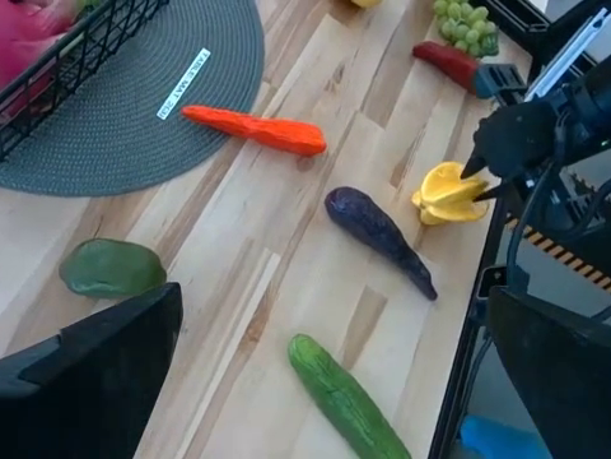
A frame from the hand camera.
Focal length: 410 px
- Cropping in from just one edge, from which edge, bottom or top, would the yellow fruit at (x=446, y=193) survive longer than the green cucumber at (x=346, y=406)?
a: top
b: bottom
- b
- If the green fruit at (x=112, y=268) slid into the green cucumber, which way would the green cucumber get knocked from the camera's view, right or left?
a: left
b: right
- b
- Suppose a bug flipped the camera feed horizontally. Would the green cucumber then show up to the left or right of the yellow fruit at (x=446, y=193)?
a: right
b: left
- a
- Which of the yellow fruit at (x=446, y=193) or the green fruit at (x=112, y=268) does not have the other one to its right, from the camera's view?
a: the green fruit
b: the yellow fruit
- b
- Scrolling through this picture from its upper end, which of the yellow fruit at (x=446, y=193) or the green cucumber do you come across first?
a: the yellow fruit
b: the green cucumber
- a
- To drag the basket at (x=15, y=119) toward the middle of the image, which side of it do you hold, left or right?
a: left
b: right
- b
